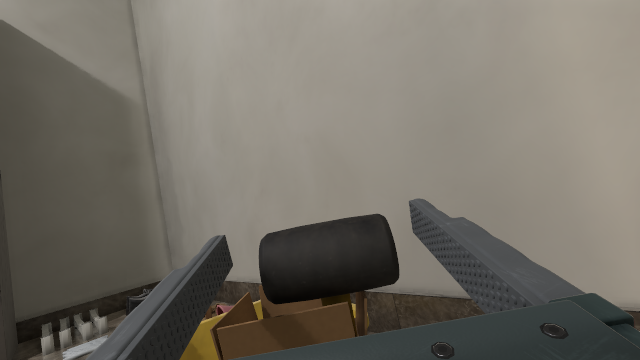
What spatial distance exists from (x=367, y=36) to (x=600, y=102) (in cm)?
46.7

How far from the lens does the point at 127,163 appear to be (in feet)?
6.43

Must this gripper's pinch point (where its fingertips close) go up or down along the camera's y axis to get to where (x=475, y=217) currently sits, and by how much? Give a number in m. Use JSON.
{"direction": "down", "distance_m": 0.034}

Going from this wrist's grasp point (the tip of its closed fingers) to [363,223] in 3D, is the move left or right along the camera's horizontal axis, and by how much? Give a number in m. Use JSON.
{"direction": "right", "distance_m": 0.033}

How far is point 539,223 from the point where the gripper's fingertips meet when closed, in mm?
464

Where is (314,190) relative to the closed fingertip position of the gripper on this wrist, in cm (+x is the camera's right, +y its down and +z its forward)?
(-1.6, -0.6, 68.1)

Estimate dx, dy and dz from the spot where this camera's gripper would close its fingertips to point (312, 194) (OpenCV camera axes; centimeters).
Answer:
(-2.3, 0.7, 68.9)

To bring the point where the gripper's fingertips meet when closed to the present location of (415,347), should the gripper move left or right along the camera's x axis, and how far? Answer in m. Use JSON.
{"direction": "right", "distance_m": 0.022}

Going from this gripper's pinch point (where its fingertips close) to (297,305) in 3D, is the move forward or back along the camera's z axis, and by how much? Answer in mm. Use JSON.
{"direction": "forward", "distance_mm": 100}

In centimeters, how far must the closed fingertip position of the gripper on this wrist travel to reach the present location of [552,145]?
46.4

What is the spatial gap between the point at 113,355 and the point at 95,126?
229.7cm

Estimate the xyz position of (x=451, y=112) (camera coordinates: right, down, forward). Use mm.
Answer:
(259, -133, 575)

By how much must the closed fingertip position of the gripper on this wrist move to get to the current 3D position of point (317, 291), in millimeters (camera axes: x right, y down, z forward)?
(-1, 43, 6)

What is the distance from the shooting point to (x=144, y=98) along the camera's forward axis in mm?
2121

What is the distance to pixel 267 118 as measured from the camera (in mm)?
1034

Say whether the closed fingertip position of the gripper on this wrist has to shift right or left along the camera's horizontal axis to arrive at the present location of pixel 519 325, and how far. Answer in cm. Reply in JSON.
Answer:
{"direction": "right", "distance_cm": 4.5}

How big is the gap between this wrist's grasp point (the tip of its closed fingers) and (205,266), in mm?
77

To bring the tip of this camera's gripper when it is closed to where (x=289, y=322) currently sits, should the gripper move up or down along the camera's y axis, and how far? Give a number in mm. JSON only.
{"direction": "down", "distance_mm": 61}

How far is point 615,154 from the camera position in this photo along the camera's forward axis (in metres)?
0.42

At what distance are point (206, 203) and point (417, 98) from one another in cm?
120.8
